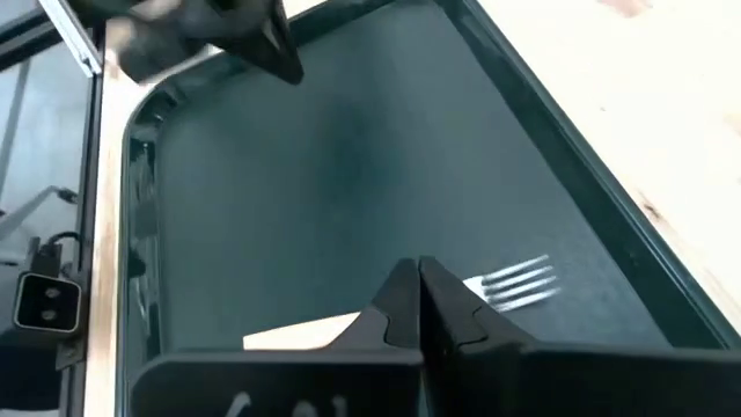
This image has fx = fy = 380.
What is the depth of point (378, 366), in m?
0.034
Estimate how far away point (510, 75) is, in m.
0.296
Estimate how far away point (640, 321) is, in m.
0.213
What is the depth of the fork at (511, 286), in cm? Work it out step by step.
Physical size ≈ 2.6 cm
Opposite edges: (506, 267), (518, 307)
Size in the image = √((518 − 506)² + (307 − 267)²) = 42 px
Depth = focal length × physical size ÷ size in the image = 380 × 2.6 ÷ 42 = 23.5 cm
